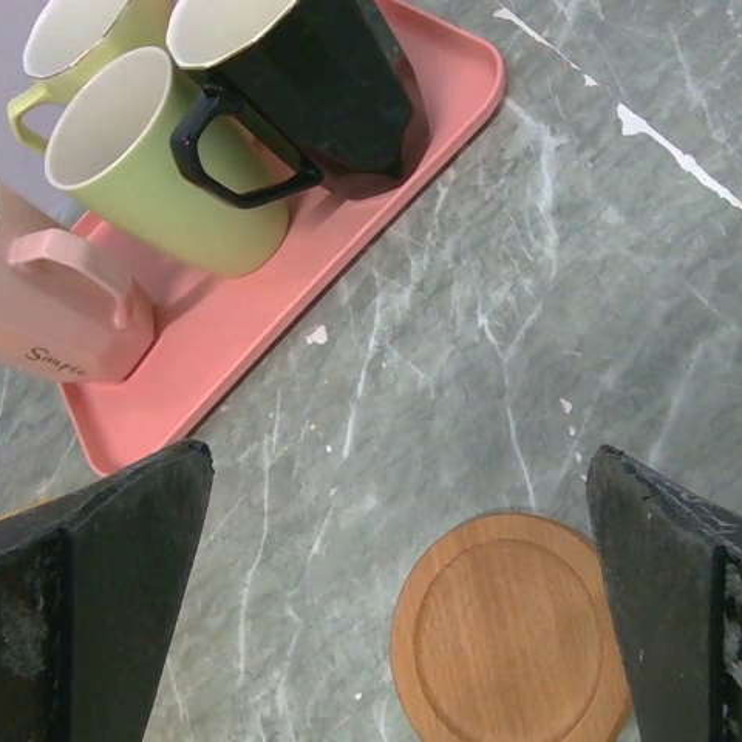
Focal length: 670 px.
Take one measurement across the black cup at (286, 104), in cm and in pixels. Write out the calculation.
Physical span ≈ 10.5 cm
Opposite edges: (194, 104), (421, 104)
Span in pixels = 421 - 194 = 227 px
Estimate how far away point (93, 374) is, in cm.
36.8
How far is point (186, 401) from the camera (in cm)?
35.9
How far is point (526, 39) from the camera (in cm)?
35.0
